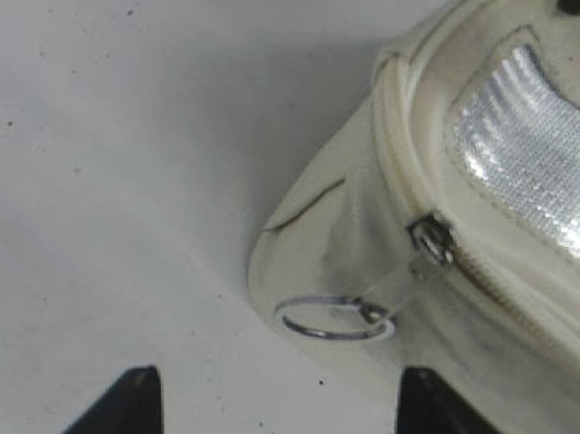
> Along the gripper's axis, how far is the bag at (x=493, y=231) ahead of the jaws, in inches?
1.3
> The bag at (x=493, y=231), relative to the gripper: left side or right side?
right
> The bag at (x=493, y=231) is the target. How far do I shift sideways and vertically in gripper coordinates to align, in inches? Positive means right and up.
(1.8, 0.8)
